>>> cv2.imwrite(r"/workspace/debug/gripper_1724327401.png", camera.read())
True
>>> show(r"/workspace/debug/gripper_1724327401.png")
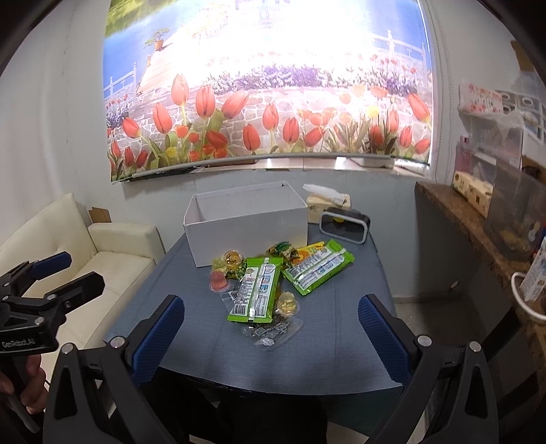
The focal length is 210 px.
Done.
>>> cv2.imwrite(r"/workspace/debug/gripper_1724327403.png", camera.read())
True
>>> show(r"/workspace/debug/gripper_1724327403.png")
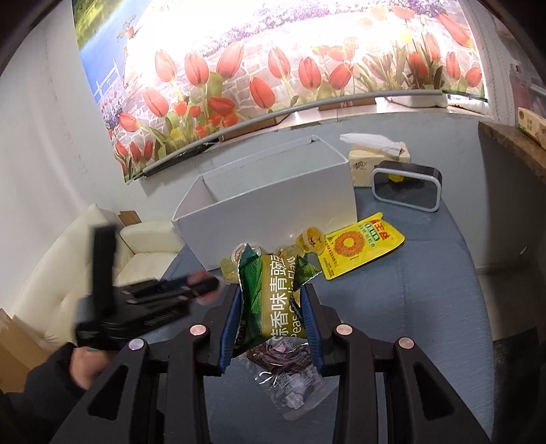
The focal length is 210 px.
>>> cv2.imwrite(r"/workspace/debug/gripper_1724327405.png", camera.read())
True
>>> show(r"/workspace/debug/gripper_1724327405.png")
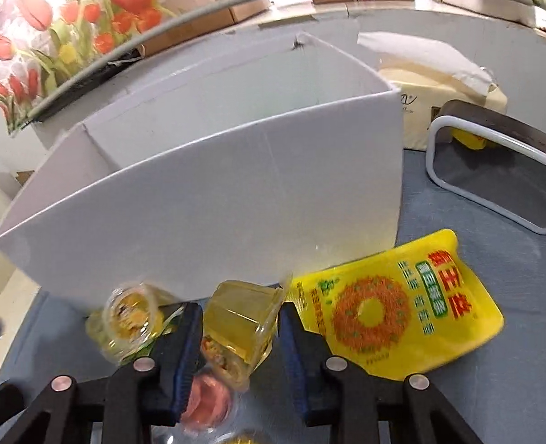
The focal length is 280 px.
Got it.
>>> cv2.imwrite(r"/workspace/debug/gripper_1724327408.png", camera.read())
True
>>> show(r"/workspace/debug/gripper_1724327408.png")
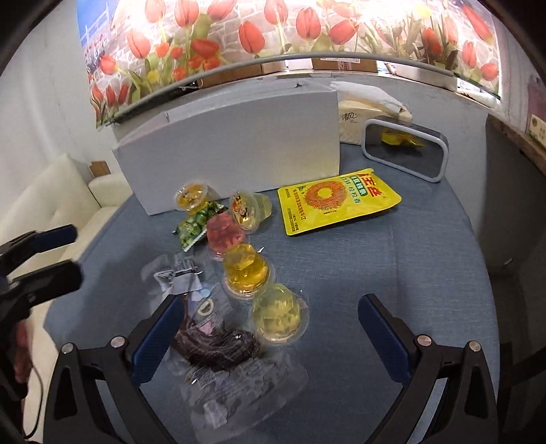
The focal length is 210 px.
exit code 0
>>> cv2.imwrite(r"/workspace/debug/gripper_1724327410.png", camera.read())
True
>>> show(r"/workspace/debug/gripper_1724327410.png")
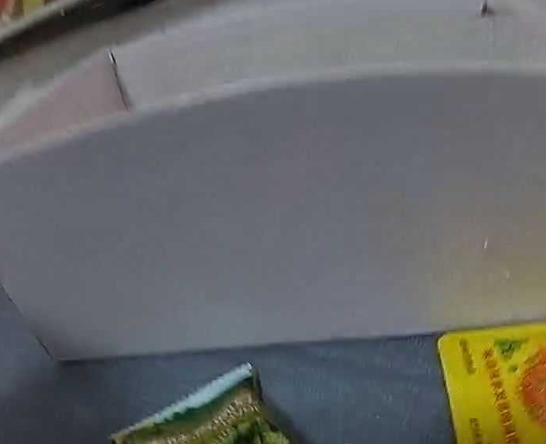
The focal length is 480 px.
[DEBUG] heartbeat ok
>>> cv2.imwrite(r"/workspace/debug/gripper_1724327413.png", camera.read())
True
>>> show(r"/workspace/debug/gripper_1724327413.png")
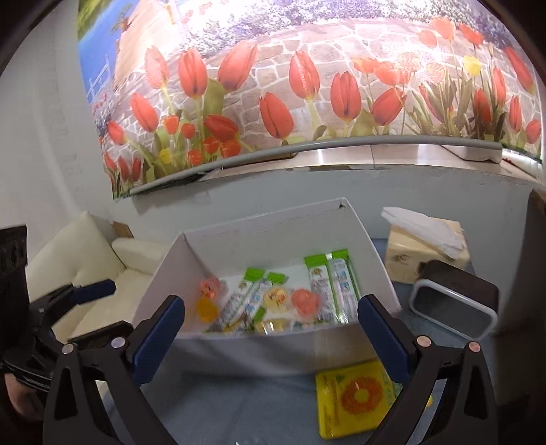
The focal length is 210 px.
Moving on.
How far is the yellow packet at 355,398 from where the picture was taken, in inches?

6.5

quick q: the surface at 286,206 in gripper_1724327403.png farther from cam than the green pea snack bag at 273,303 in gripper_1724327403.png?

Yep.

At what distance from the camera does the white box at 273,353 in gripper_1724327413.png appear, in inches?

7.0

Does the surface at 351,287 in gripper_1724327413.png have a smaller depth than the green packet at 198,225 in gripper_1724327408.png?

Nope.

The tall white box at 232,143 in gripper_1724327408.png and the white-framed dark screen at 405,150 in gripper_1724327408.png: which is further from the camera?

white-framed dark screen

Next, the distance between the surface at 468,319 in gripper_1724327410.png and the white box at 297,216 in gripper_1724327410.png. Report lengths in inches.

3.5

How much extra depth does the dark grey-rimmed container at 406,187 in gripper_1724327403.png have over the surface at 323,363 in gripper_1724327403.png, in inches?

11.4

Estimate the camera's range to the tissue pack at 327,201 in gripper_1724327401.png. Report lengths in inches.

23.2

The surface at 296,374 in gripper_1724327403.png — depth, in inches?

7.3

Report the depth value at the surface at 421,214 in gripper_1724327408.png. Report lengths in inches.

7.6

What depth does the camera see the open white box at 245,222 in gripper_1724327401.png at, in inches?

18.2

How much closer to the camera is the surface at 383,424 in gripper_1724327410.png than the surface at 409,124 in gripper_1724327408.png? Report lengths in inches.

2.2

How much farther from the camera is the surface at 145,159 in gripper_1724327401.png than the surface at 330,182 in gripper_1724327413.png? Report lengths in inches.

12.5

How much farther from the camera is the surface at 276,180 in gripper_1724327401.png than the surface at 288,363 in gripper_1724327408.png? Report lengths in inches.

25.9

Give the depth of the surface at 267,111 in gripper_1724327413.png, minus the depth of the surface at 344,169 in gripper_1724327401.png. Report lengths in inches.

-13.6

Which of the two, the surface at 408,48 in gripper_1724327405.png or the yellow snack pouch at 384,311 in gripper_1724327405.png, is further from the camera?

surface at 408,48 in gripper_1724327405.png

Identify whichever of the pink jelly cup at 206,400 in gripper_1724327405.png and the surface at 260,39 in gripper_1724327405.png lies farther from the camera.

surface at 260,39 in gripper_1724327405.png

